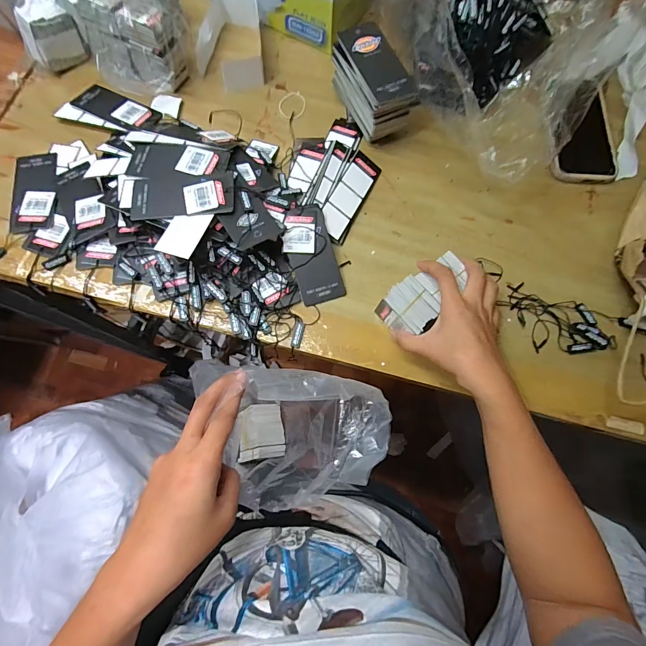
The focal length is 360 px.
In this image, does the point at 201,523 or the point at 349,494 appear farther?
the point at 349,494

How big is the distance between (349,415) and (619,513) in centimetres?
89.8

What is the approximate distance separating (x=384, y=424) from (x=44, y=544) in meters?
0.74

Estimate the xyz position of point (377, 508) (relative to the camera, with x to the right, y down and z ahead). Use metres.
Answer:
(0.056, 0.191, 0.368)

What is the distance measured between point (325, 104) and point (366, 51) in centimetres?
8.6

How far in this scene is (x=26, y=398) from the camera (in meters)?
1.21

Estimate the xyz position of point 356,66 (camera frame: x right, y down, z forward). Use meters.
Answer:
(0.038, -0.289, 0.404)

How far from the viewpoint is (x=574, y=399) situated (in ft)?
1.25

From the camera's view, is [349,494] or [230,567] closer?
[230,567]

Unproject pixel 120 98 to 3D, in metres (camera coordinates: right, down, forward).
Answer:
(-0.267, -0.296, 0.472)

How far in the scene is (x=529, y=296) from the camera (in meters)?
0.41

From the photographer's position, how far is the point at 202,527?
0.23 metres

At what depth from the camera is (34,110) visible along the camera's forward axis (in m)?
0.47

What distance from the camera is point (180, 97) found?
1.569 ft

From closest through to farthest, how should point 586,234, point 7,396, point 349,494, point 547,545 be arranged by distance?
1. point 547,545
2. point 349,494
3. point 586,234
4. point 7,396

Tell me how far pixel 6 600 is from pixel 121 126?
79.9 cm

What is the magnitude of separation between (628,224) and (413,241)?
250 mm

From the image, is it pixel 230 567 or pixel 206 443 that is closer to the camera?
pixel 206 443

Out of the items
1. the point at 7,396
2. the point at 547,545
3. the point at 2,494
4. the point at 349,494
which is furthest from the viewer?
the point at 7,396

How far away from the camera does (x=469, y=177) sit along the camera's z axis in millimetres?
451

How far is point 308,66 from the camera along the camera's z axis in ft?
1.64

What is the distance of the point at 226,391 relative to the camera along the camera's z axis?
0.27 meters

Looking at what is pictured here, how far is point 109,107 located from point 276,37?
0.25 meters
